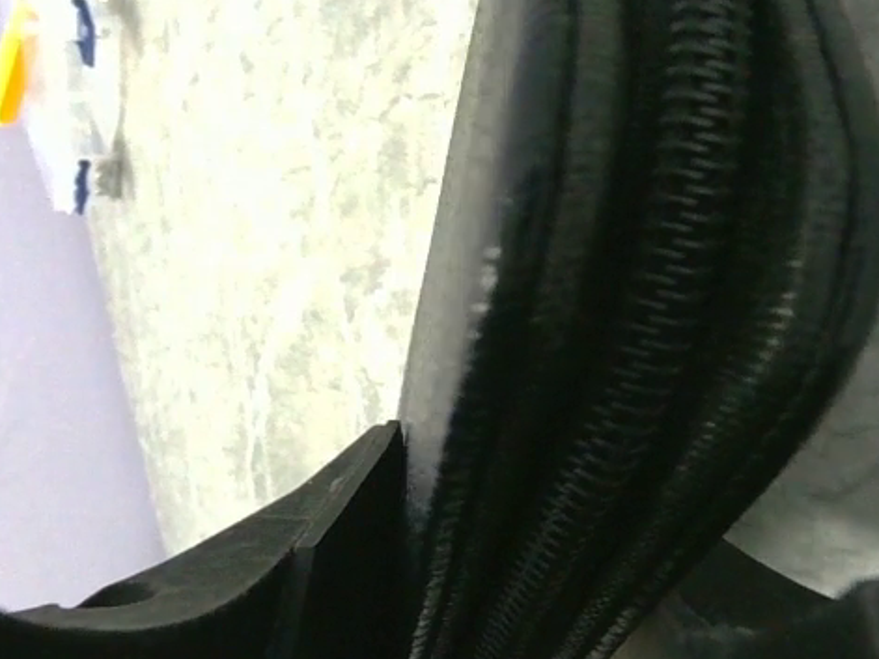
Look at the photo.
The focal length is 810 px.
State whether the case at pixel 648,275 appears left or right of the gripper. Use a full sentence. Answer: To line up with the case at pixel 648,275, the gripper must shift right.
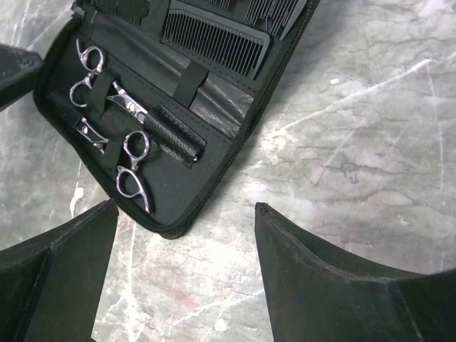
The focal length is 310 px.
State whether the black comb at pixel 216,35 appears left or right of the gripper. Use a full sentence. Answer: To line up with the black comb at pixel 216,35, the gripper must shift right.
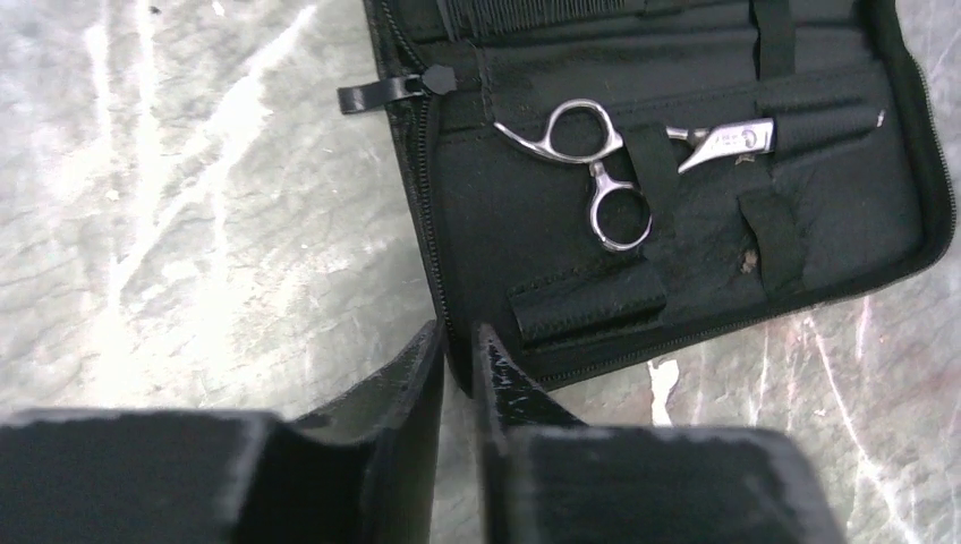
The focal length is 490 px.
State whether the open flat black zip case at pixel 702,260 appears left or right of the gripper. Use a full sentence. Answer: To line up with the open flat black zip case at pixel 702,260, the gripper must shift right.
